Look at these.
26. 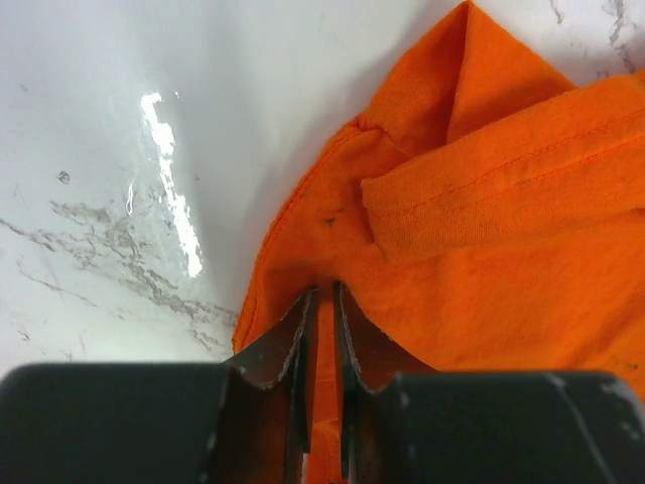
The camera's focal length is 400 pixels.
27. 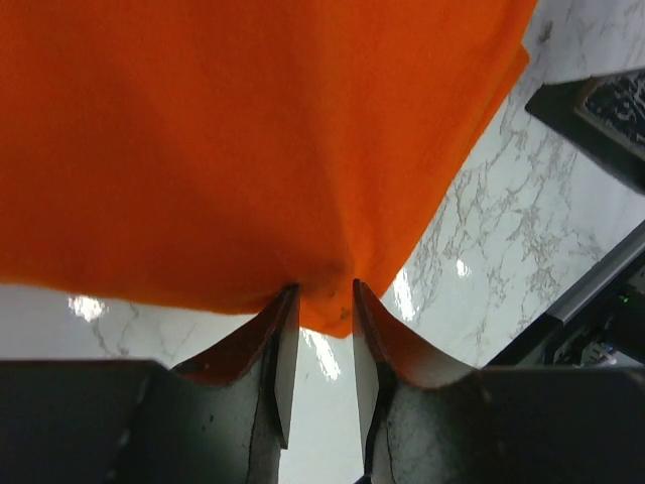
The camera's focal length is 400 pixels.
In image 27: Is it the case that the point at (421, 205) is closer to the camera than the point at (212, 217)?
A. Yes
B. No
B.
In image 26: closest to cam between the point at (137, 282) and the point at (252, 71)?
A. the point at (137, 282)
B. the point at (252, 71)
B.
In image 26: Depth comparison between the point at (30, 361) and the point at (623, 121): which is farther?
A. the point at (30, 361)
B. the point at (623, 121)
A.
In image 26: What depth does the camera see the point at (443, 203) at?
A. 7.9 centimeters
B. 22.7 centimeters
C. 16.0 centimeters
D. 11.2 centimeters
D.
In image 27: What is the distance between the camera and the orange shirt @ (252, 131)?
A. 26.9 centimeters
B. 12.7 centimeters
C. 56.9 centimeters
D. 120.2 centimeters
B.
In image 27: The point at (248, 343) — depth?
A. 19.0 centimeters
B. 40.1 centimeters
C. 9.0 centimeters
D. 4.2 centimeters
C.
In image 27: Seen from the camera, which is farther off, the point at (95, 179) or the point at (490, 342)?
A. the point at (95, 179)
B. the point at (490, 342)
B.
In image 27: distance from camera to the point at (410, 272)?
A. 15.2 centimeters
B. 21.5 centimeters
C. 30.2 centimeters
B.
